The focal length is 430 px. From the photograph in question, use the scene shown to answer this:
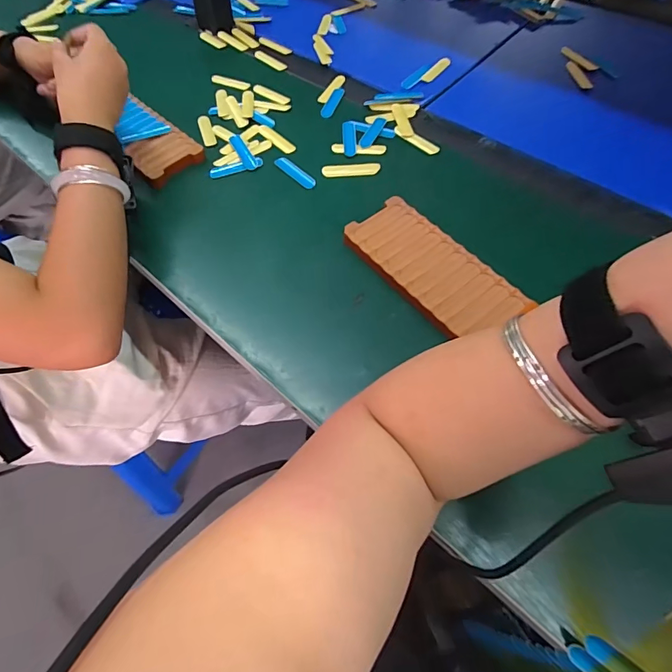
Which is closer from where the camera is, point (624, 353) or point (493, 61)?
point (624, 353)

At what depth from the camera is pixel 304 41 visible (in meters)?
0.59

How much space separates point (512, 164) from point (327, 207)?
0.704ft

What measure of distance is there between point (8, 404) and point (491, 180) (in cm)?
60.5

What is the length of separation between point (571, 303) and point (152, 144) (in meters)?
0.46

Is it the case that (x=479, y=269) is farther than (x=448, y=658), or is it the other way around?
(x=448, y=658)

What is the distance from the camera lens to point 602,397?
18.7 centimetres

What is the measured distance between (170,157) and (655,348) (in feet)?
1.52

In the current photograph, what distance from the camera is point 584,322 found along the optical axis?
0.19 meters

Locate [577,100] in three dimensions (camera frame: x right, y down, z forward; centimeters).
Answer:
(29.1, -29.0, 52.9)

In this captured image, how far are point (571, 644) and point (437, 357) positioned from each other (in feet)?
0.62

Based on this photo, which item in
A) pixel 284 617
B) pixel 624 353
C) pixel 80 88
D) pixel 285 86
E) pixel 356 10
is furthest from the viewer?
pixel 356 10

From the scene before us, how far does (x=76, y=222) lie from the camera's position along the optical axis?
319mm

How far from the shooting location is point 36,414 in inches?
19.13

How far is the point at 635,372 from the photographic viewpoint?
0.18 metres

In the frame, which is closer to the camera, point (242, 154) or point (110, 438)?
point (242, 154)

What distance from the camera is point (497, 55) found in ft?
1.89

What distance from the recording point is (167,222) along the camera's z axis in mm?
444

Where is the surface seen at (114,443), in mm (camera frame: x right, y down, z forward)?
(-311, 147, 579)

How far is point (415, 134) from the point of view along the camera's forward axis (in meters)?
0.49

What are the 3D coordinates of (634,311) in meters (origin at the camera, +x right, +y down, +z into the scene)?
(0.112, -0.011, 0.175)

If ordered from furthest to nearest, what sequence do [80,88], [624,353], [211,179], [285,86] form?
[285,86] > [211,179] > [80,88] > [624,353]

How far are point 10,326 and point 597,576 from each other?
0.47 m
